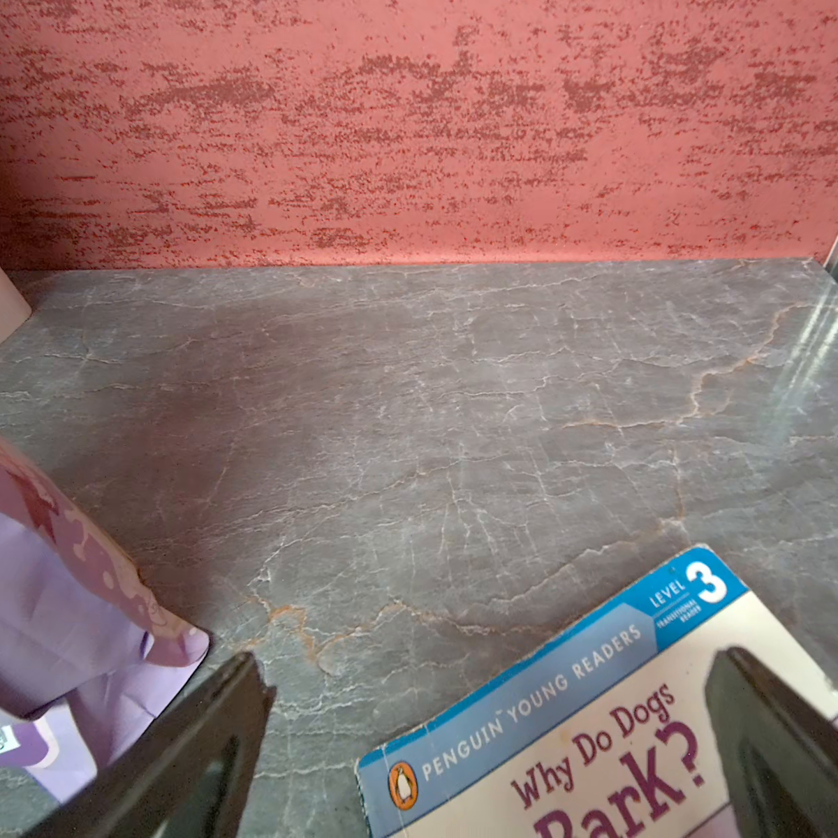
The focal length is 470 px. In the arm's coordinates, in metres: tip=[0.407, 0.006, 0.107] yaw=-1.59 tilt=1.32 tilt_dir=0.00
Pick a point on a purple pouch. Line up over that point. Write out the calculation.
Purple pouch: pixel (3, 650)
Spot straight below the gripper: (499, 796)
Gap right in the image ~ -0.139 m
Gap up in the image ~ 0.018 m
Image right, in the arm's axes = (cos(yaw), sin(yaw)) = (cos(-1.59), sin(-1.59)) = (-0.019, -1.000)
Image up, in the arm's axes = (-sin(yaw), cos(yaw)) = (1.000, -0.019)
Move = gap right * image right + gap up * image up = -0.139 * (-0.019, -1.000) + 0.018 * (1.000, -0.019) = (0.021, 0.139) m
Goal = tip + move = (0.407, 0.006) + (0.021, 0.139) = (0.428, 0.145) m
Length of the move = sqrt(0.021**2 + 0.139**2) = 0.141 m
Lined up already (within 0.02 m)? 0.141 >= 0.02, so no
